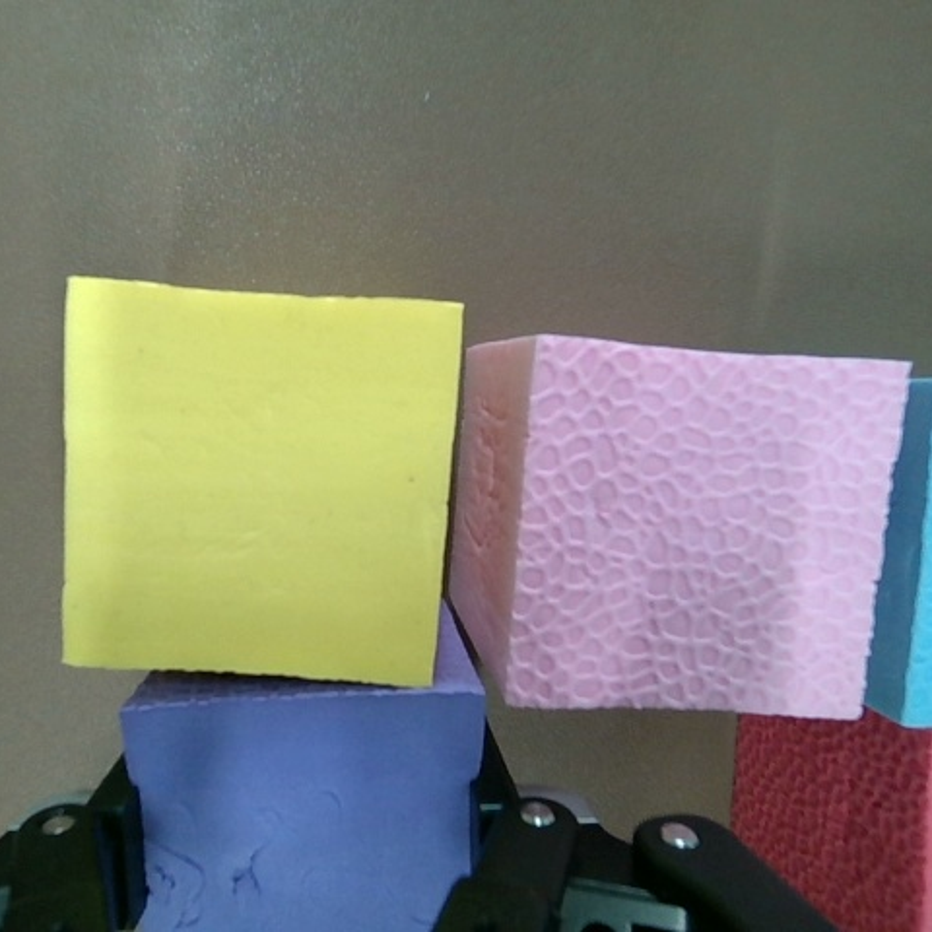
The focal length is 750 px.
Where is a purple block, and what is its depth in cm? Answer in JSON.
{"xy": [307, 804], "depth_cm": 12.6}
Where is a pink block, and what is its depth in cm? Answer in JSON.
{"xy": [674, 509], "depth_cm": 11.6}
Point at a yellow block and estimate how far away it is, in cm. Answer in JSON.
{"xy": [255, 494], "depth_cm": 11.4}
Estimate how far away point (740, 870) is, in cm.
9.8
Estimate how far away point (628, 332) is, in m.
0.174
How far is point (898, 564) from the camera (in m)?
0.127
